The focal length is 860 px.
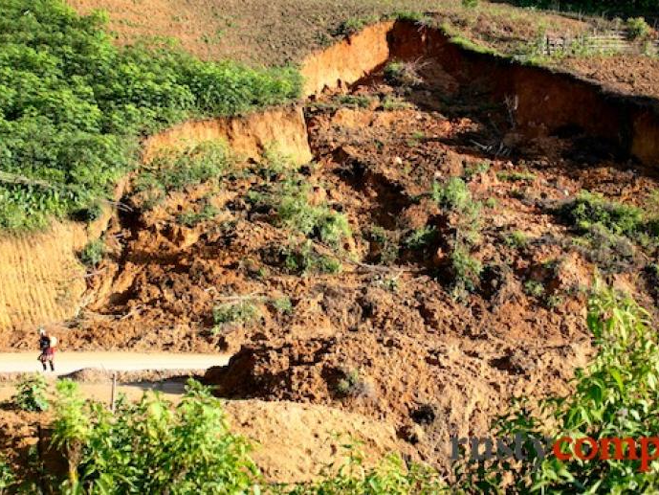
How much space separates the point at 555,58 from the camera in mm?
26007

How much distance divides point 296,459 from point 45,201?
34.6ft

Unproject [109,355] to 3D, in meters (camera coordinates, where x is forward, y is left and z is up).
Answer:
(15.98, 4.04, -1.99)

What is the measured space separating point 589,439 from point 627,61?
2364 centimetres

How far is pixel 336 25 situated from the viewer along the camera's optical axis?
2797cm

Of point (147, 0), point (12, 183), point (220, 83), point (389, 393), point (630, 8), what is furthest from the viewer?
point (630, 8)

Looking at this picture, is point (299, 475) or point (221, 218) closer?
point (299, 475)

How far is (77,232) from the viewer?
61.7ft

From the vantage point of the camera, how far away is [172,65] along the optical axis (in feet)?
75.7

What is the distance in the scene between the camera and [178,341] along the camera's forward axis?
1665cm

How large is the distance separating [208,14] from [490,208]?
41.2 feet

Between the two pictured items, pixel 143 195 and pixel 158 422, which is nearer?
pixel 158 422

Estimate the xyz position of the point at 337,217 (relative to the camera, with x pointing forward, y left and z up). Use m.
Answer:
(19.64, -0.18, 0.68)

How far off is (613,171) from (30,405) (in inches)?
648

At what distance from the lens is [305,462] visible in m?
10.5

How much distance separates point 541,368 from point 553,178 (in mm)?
9245

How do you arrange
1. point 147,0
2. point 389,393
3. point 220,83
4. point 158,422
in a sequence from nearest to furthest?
point 158,422
point 389,393
point 220,83
point 147,0

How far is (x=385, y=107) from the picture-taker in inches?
980

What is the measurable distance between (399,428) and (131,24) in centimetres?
1703

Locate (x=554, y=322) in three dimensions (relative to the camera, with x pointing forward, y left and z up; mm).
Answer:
(17318, -4547, -1510)

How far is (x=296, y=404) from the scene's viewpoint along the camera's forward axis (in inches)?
467

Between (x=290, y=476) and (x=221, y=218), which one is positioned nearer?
(x=290, y=476)

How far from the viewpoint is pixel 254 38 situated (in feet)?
87.7
